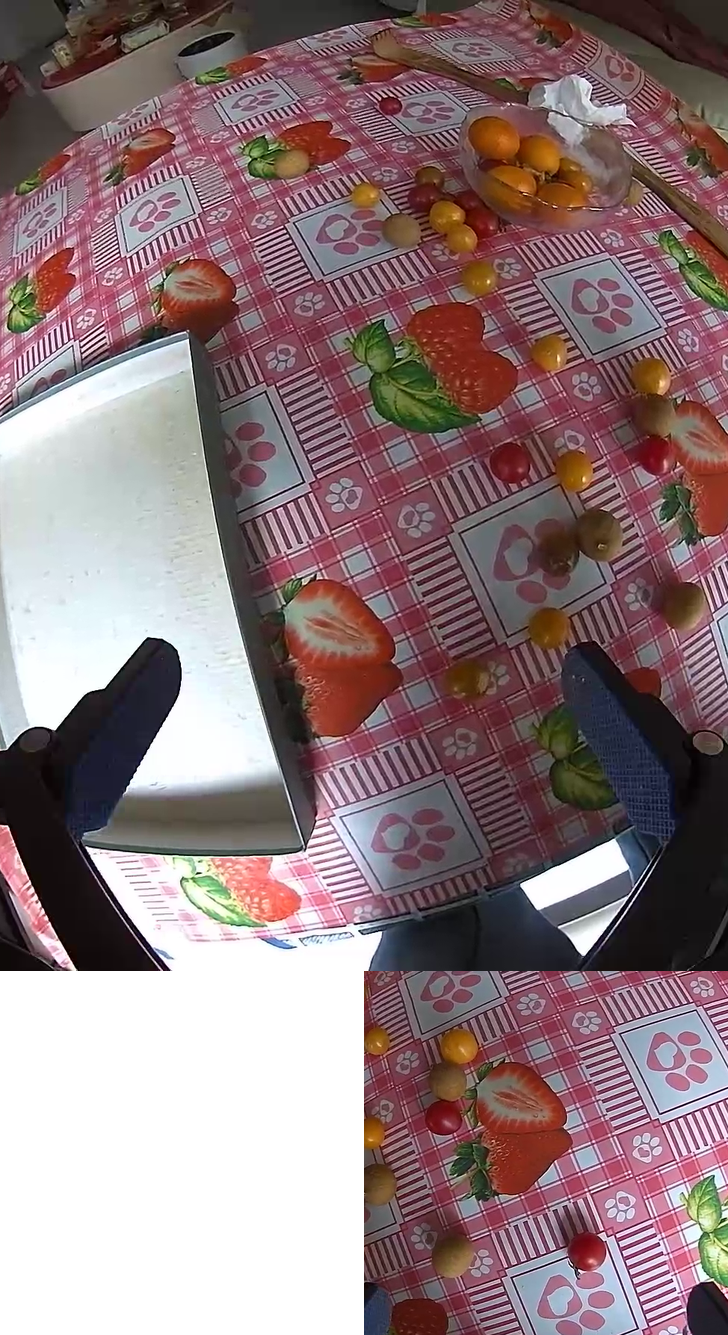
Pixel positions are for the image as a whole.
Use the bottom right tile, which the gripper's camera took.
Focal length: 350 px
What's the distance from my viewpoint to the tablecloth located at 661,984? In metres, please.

0.218 m

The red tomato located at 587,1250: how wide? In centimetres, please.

2.4 cm

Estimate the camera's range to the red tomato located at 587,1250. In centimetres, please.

20.0 cm

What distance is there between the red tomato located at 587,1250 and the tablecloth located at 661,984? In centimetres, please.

19.6 cm

